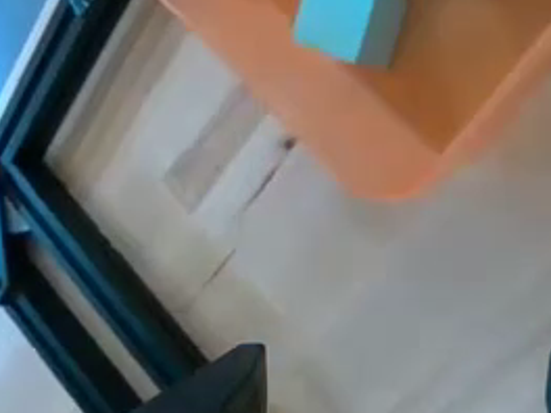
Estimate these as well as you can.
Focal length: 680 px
| less depth (the spot at pixel (261, 282) vs the orange bin at (522, 69)) | The orange bin at (522, 69). |
| less depth (the spot at pixel (437, 288) vs the spot at pixel (157, 122)) | The spot at pixel (437, 288). |
| less depth (the spot at pixel (3, 295) vs the spot at pixel (491, 76)) | The spot at pixel (491, 76). |
| the spot at pixel (539, 144) camera range | 24.9 centimeters. |
| depth reading for the spot at pixel (516, 389) | 26.3 centimeters. |
